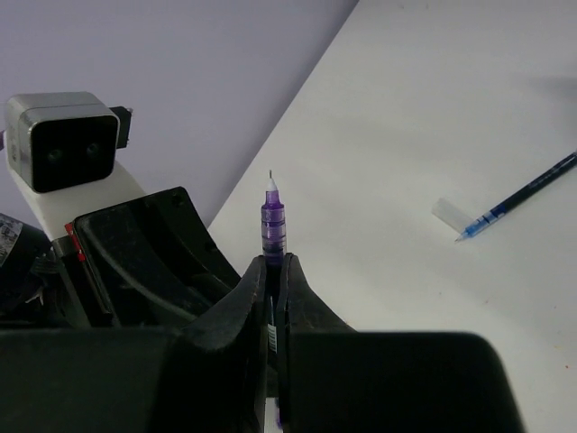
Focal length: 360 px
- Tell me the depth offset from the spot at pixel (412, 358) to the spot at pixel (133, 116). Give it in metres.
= 0.534
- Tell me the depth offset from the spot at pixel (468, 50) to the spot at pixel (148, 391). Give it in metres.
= -0.375
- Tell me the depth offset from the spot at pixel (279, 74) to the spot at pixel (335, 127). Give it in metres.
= -0.121
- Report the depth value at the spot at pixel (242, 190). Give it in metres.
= 0.637
